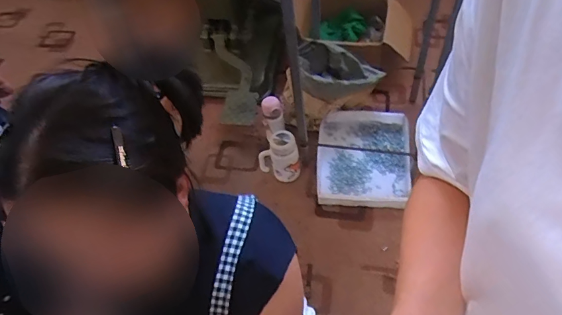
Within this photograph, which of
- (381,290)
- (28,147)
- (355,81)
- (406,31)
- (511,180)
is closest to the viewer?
(511,180)

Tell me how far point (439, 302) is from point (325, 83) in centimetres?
119.8

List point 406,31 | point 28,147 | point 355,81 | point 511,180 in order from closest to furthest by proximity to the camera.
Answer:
point 511,180 → point 28,147 → point 355,81 → point 406,31

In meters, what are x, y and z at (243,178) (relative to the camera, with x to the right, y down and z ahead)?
(-0.139, 0.078, 1.496)

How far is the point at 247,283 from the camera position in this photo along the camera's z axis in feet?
1.769

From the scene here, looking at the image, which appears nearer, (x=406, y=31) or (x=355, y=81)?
(x=355, y=81)

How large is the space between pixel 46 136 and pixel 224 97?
4.768 feet

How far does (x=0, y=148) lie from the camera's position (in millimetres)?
373

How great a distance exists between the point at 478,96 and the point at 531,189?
0.078 meters

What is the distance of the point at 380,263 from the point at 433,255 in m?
1.059

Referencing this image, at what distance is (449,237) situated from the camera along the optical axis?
0.321 m

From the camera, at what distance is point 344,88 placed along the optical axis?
4.754 ft

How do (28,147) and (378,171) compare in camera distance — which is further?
(378,171)

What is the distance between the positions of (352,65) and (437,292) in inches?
53.38

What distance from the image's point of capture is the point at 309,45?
1491 mm

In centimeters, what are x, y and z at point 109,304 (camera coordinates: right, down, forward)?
(-19.9, 17.1, 46.7)

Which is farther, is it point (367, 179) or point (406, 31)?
point (406, 31)

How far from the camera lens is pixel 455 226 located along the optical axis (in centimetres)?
32.4

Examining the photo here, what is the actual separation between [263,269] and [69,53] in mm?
2318

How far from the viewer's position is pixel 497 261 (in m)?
0.242

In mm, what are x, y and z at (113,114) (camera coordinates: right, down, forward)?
(-151, -39, 362)

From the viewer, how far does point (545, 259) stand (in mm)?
205

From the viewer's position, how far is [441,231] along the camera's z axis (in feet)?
1.078
